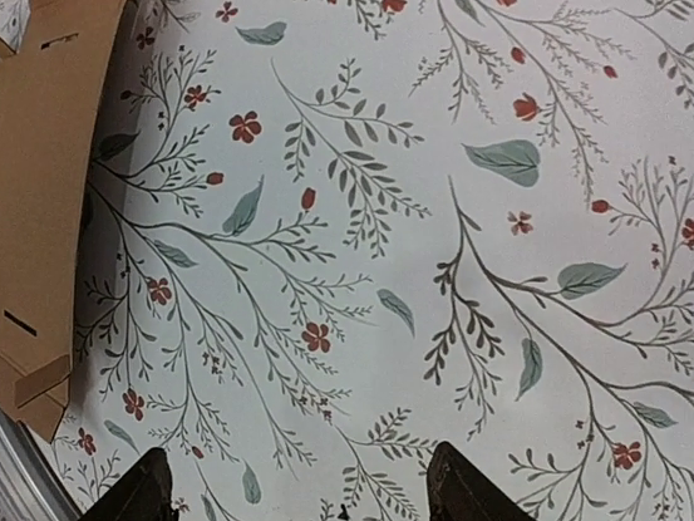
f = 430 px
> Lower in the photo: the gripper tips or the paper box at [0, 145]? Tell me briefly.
The gripper tips are lower in the photo.
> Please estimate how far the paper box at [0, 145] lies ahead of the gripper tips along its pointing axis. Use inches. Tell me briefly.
Looks like 8.5 inches.
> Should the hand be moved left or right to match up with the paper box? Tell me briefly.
Should be left.
